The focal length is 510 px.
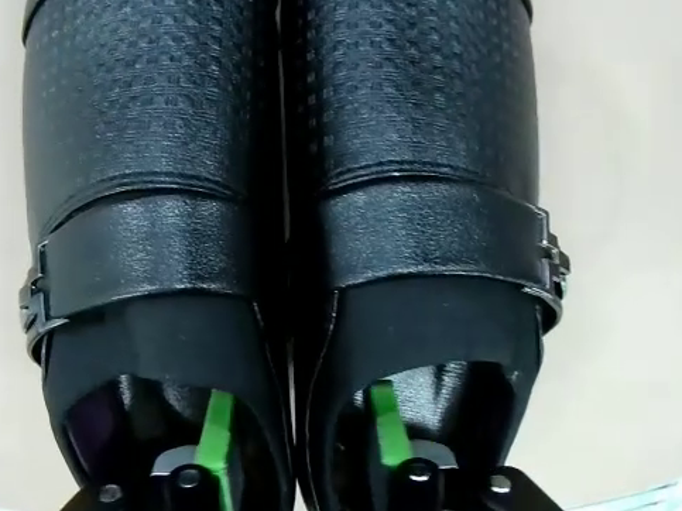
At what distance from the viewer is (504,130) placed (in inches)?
4.80

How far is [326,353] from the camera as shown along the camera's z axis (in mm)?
112

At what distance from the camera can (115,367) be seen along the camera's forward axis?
10.1 centimetres

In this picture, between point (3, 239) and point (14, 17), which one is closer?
point (14, 17)

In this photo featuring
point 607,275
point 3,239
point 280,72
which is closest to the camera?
point 280,72

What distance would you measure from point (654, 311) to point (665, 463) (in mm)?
135

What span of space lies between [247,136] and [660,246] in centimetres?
21.4

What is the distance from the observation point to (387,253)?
109 millimetres

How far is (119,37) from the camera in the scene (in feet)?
0.363

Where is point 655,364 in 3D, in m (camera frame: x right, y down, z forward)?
(0.182, 0.061, 0.252)

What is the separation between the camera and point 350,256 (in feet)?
0.365

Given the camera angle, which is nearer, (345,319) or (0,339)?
(345,319)

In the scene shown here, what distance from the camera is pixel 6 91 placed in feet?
0.540

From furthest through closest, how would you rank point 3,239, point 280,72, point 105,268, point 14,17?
point 3,239, point 14,17, point 280,72, point 105,268

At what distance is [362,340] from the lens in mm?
106

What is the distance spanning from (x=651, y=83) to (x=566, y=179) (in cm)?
6.5

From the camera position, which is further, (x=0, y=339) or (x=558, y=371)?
(x=558, y=371)

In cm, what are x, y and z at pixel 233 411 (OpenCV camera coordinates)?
(-2.3, 3.4, 10.6)

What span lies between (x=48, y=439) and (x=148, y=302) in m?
0.181

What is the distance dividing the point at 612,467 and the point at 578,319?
124mm

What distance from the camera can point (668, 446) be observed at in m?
0.279

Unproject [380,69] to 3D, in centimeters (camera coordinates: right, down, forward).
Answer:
(1.0, -4.4, 11.6)

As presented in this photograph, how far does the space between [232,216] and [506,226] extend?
0.062 meters
